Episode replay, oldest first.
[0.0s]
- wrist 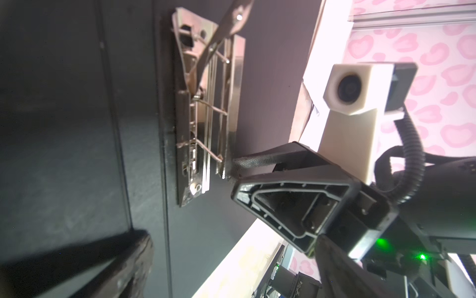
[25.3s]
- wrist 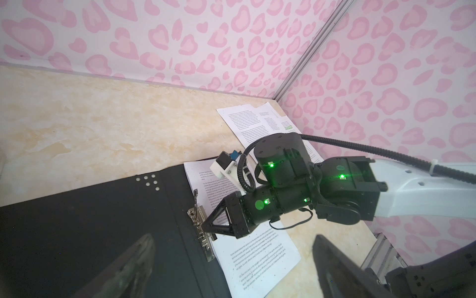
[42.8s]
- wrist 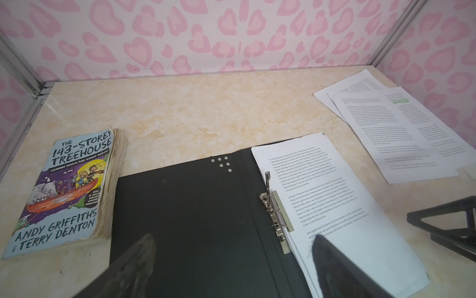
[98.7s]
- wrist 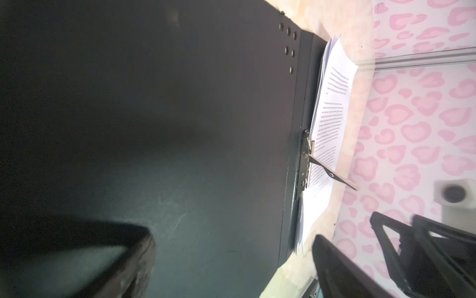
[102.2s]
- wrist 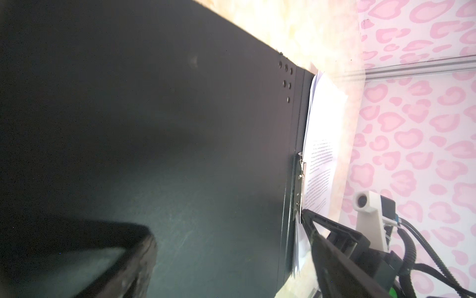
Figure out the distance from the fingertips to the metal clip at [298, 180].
0.183 m

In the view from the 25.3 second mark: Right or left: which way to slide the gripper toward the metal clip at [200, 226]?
left

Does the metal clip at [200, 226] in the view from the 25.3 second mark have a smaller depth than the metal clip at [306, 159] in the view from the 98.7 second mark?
nope

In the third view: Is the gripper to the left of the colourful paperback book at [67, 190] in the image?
nope

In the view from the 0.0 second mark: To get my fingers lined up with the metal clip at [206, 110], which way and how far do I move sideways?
left 0.015 m

